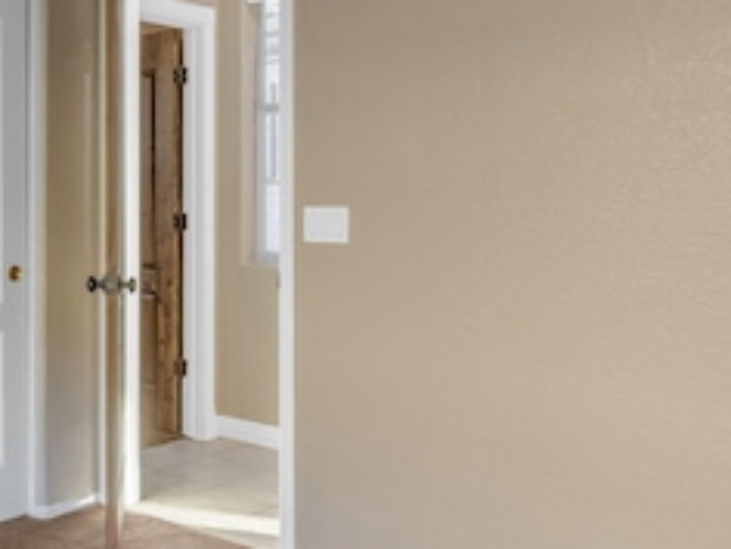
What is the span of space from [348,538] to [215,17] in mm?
3024

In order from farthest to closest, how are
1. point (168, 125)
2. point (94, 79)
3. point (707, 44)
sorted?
point (168, 125), point (94, 79), point (707, 44)

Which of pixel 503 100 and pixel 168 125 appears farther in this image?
pixel 168 125

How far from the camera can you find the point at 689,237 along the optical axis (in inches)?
111

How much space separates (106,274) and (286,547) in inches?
43.9

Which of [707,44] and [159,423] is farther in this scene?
[159,423]

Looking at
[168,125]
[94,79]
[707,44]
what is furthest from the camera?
[168,125]

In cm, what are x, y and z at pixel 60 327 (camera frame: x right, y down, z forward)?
(-118, 20, 386)

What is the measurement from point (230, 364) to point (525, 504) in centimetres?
272

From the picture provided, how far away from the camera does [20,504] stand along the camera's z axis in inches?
149

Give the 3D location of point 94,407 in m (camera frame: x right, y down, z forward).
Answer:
(-1.08, 0.54, 4.02)

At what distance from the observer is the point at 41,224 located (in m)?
3.76

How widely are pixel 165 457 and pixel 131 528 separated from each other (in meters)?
1.23

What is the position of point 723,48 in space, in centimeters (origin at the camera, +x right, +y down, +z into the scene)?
(82, -54, 277)

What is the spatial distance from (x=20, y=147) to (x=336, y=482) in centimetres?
168

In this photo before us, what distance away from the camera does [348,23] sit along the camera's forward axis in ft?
11.0

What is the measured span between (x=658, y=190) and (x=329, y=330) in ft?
3.54

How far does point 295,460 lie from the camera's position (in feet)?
11.5

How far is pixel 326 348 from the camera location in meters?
3.43

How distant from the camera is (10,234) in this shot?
12.1 ft

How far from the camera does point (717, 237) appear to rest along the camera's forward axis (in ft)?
9.13

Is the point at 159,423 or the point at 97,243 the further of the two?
the point at 159,423

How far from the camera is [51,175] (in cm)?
379
